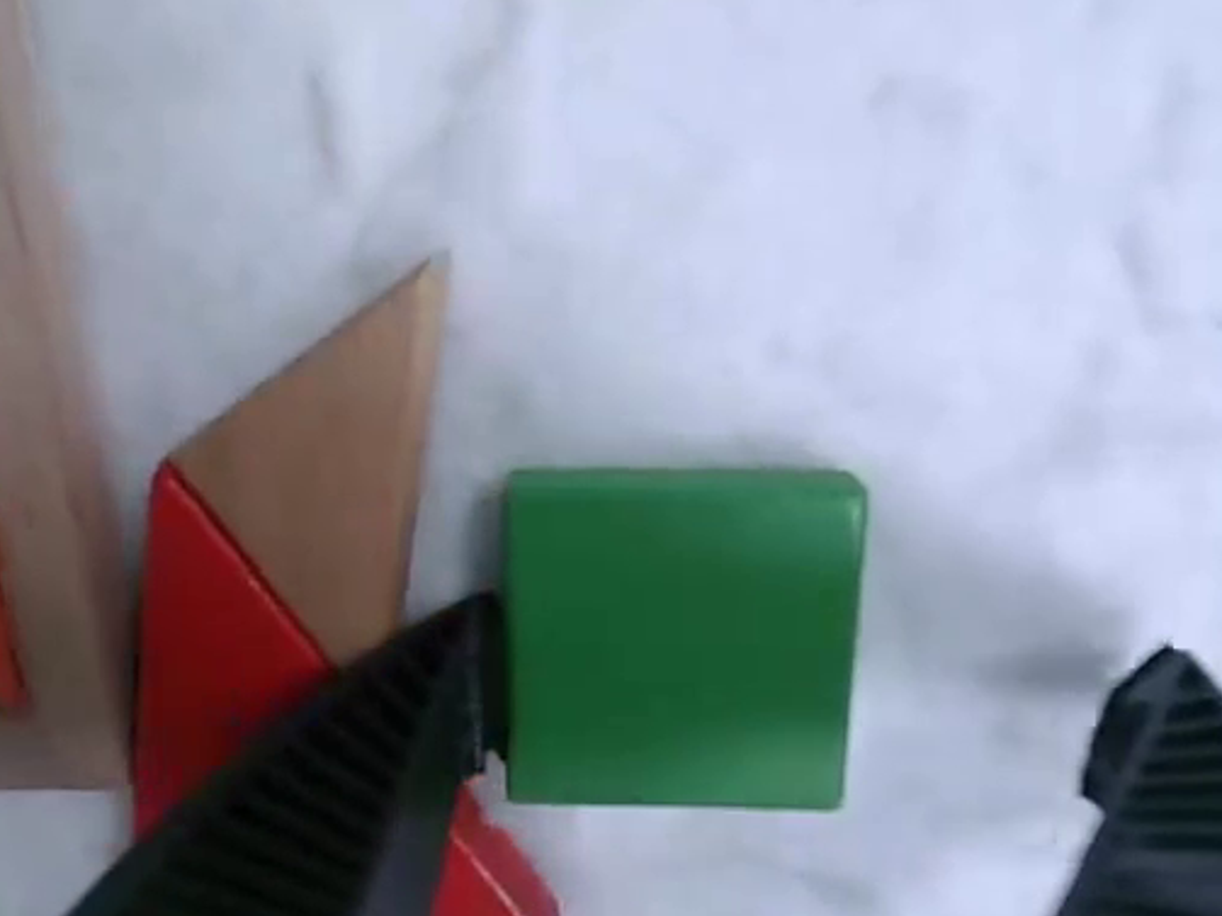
Operator: Does the green square measure less than 63 mm from side to side?
A: Yes B: No
Robot: A: Yes
Operator: Quick one: depth of the green square?
A: 105 mm B: 59 mm C: 185 mm D: 34 mm
Robot: A: 105 mm
